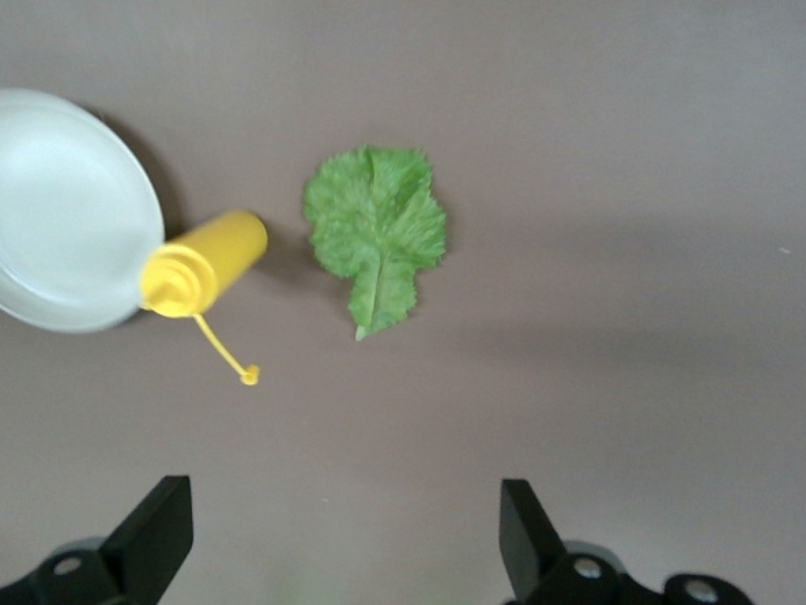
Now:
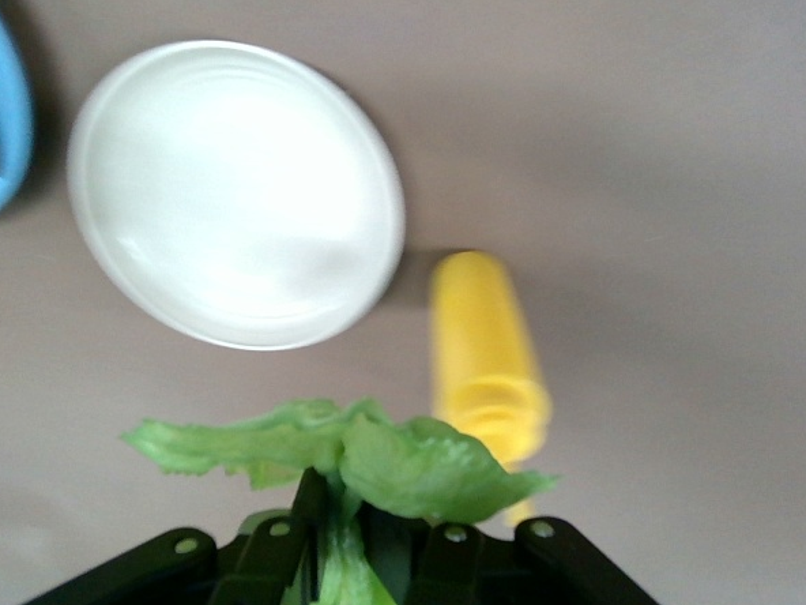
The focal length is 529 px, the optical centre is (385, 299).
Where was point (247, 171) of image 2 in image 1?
[64, 188]
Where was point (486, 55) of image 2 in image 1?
[190, 60]
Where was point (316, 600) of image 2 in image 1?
moved
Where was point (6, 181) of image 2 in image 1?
out of view
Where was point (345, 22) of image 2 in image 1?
[93, 66]
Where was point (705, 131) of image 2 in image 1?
[362, 65]
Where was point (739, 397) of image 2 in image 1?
[518, 277]
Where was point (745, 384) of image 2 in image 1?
[515, 264]
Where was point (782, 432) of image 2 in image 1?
[575, 303]
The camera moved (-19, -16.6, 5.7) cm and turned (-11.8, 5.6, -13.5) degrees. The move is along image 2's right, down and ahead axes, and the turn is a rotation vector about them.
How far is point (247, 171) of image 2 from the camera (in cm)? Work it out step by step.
In image 1: (64, 188)
Lens distortion: small
With the camera's turn undone = (64, 188) rotated by (11.8, -5.6, 13.5) degrees = (11, -37)
Shift in x = 11 − 247 = -236 px
Pixels from centre = 11 − 385 = -374 px
Depth = (focal length × move right − pixels from centre × move ahead) / shift = (529 × (-19) − (-374) × 5.7) / (-236) = (-10051 − (-2131.8)) / (-236) = -7919.2 / (-236) = 33.6 cm
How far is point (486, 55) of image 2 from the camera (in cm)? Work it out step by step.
In image 1: (190, 60)
Lens distortion: small
With the camera's turn undone = (190, 60) rotated by (11.8, -5.6, 13.5) degrees = (185, -156)
Shift in x = 185 − 486 = -301 px
Pixels from centre = 185 − 385 = -200 px
Depth = (focal length × move right − pixels from centre × move ahead) / shift = (529 × (-19) − (-200) × 5.7) / (-301) = (-10051 − (-1140)) / (-301) = -8911 / (-301) = 29.6 cm
